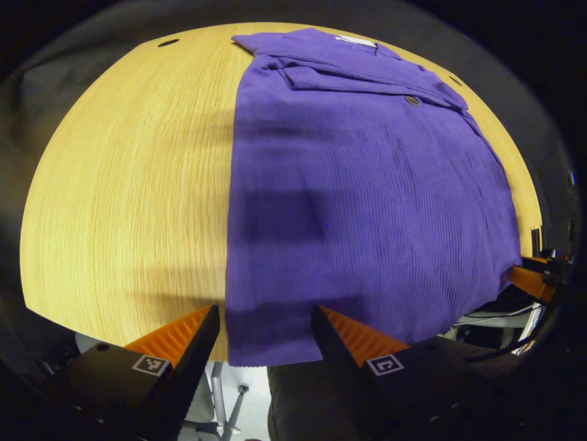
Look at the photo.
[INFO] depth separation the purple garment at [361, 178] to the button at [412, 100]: 4.8cm
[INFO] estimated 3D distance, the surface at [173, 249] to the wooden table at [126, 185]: 8.9cm
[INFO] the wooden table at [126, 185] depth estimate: 14.7cm
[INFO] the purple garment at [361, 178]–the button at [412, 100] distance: 19.5cm
